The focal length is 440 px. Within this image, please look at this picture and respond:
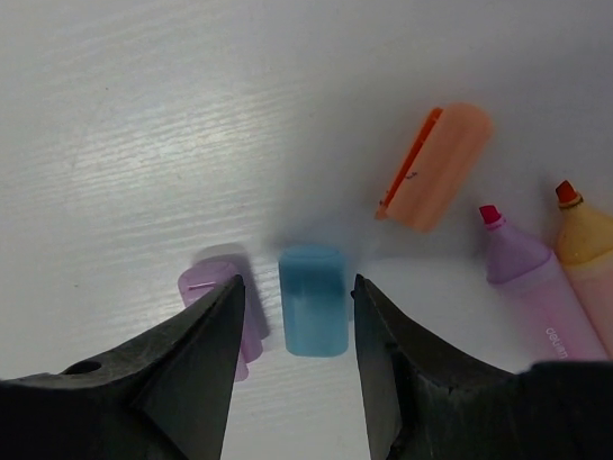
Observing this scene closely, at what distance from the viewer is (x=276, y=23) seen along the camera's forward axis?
13.8cm

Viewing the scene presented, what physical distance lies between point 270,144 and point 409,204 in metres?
0.052

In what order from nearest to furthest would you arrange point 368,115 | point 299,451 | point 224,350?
1. point 224,350
2. point 368,115
3. point 299,451

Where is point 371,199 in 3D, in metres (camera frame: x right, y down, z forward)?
(0.023, -0.011, 0.155)

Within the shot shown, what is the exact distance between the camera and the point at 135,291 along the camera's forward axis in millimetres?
179

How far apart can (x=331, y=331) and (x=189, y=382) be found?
7.5 centimetres

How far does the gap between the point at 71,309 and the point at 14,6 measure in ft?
0.376

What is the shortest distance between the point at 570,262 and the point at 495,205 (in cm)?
3.0

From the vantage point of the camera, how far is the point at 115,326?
0.611ft

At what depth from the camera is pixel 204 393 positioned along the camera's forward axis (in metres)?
0.100

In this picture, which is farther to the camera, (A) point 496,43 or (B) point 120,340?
(B) point 120,340

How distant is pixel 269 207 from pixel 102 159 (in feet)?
0.207

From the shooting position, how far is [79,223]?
0.562 ft

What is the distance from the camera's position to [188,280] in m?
0.162

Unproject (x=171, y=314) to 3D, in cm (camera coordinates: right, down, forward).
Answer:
(-5.5, 3.4, 18.1)

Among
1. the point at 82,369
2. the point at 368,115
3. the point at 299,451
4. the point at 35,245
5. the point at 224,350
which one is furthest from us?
the point at 299,451

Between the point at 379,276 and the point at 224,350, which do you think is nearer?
the point at 224,350

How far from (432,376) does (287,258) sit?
0.293 feet

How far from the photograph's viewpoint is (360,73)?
0.141 m

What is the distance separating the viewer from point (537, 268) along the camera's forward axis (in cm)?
14.5

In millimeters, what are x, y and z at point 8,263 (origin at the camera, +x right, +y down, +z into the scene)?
(-122, 14, 182)

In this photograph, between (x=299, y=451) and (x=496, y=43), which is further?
(x=299, y=451)

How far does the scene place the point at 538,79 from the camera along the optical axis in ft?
0.444
